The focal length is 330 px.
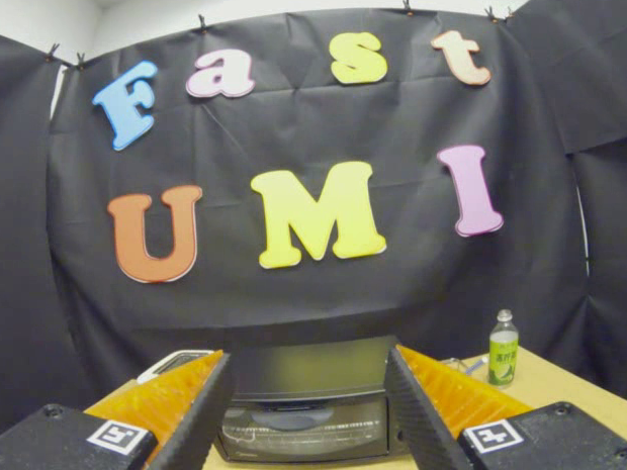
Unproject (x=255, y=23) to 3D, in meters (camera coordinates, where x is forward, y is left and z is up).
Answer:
(0.983, 0.226, 0.931)

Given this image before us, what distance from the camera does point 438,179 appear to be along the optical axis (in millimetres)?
906

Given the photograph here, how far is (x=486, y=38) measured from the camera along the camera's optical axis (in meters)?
0.95

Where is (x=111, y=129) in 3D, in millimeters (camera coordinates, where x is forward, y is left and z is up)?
(953, 732, 429)

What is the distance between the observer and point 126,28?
1.09 metres

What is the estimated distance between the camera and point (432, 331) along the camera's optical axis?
0.86 m

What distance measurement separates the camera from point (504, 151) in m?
0.90

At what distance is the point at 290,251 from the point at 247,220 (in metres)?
0.16

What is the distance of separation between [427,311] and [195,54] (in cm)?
128.5

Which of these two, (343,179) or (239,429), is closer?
(239,429)

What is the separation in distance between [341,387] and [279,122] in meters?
0.84

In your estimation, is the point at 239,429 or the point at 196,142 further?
the point at 196,142

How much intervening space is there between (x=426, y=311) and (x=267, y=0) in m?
1.53

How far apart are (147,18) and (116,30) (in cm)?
18.9

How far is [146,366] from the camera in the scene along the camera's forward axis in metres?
0.85

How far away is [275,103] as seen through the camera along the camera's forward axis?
3.101ft

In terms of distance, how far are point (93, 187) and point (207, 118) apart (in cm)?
48.1

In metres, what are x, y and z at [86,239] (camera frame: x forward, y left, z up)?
(0.876, 0.741, -0.023)

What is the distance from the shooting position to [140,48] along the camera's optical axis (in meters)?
0.98

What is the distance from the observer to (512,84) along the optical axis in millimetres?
917

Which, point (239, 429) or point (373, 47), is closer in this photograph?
point (239, 429)
